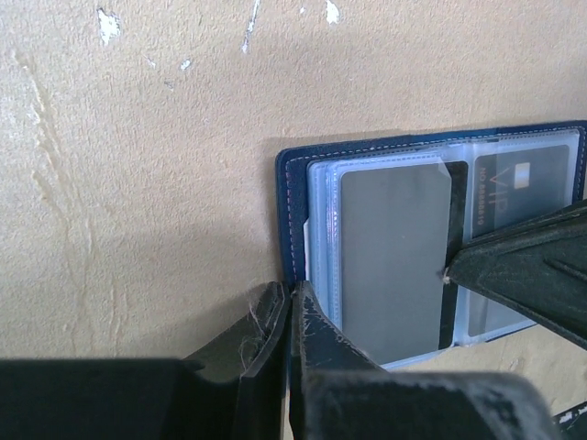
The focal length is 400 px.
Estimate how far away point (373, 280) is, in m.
0.156
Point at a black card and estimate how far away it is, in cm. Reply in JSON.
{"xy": [521, 178], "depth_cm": 17.4}
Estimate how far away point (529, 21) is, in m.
0.168
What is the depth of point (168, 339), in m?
0.140
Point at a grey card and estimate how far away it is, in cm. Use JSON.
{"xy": [393, 215], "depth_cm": 15.2}
